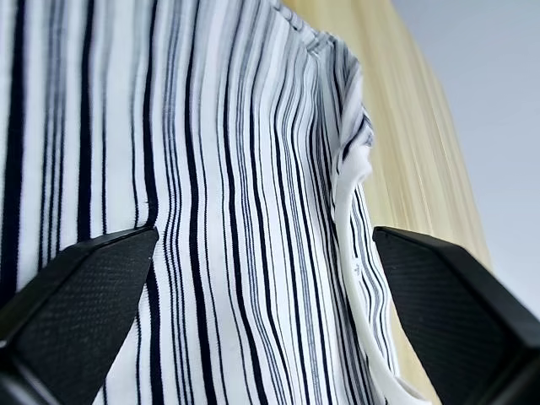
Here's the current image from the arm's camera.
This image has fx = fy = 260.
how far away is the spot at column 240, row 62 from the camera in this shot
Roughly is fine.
Approximately 152 millimetres
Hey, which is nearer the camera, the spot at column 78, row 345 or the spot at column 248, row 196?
The spot at column 78, row 345
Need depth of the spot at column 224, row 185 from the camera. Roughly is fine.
Approximately 128 millimetres
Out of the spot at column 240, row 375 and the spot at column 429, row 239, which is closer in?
The spot at column 429, row 239
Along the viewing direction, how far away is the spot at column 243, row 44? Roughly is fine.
Approximately 155 millimetres
